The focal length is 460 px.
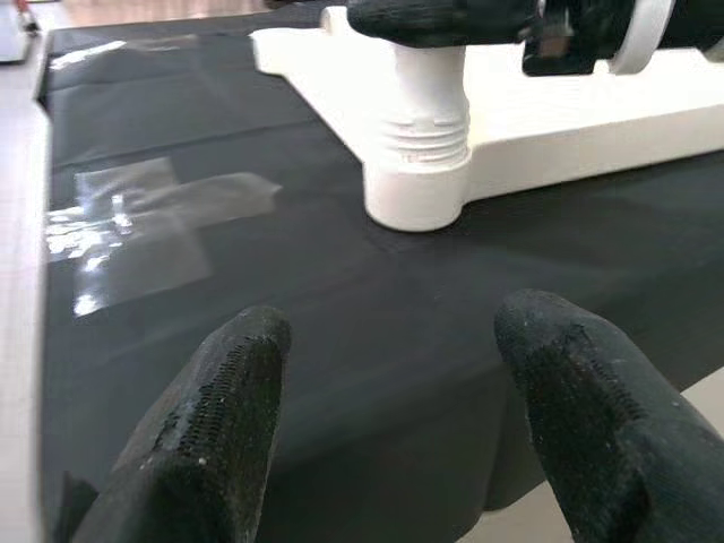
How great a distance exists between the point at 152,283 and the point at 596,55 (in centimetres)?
21.6

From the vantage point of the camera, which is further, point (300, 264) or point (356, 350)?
point (300, 264)

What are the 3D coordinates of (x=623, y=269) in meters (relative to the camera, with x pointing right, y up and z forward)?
(0.131, 0.001, 0.232)

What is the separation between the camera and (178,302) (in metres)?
0.212

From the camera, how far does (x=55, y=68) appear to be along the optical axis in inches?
20.11

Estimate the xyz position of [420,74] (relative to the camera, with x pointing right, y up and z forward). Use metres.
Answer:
(0.025, 0.090, 0.208)

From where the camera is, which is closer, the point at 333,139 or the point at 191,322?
the point at 191,322

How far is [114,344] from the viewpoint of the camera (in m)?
0.190

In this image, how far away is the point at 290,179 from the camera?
31.1cm

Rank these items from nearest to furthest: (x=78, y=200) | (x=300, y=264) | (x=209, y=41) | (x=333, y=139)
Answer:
(x=300, y=264) → (x=78, y=200) → (x=333, y=139) → (x=209, y=41)

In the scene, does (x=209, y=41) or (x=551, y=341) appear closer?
(x=551, y=341)

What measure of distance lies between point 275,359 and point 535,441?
0.165ft

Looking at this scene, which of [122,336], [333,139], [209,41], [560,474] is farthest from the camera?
[209,41]

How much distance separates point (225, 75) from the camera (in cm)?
48.9

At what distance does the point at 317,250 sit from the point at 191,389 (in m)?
0.180

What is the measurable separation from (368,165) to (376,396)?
132 millimetres

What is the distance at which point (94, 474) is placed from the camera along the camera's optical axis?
14.4 cm

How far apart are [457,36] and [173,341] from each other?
17.3 cm

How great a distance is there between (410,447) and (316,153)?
23.6cm

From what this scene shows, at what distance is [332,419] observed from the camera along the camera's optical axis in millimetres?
160

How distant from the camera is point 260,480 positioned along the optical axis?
0.076 meters

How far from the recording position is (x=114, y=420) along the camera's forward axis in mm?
160

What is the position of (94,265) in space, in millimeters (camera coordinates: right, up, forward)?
(-139, 3, 233)
